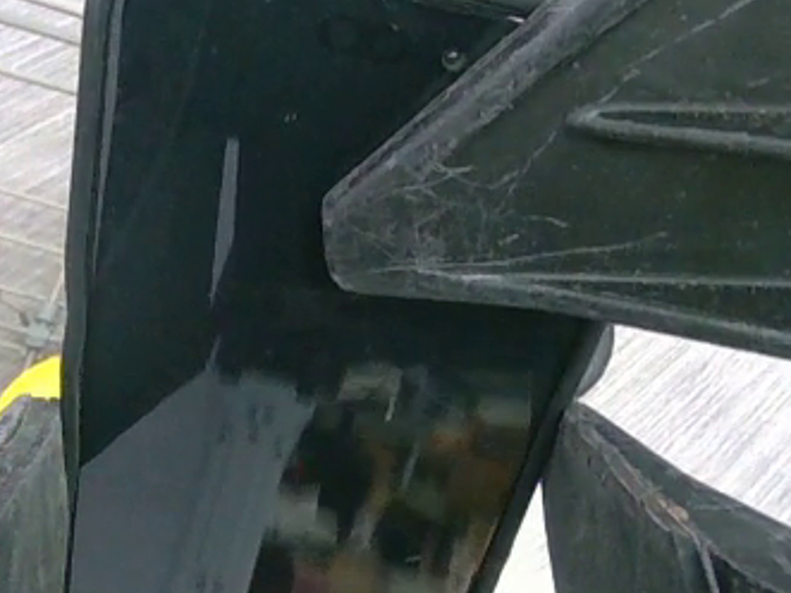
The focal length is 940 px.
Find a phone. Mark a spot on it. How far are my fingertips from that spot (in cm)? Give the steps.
Where the fingertips would meet: at (318, 421), depth ~ 14.9 cm
Phone: at (290, 350), depth ~ 13.4 cm
Ahead = object depth - fingertip depth = 13.4 - 14.9 = -1.5 cm
Right of the fingertips ~ -0.4 cm
Down from the fingertips ~ -1.2 cm
Total distance = sqrt(ahead**2 + right**2 + down**2) = sqrt((-1.5)**2 + (-0.4)**2 + (-1.2)**2) = 2.0 cm
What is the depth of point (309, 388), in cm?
13.7
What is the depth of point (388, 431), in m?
0.14
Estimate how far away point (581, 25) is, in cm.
9.6
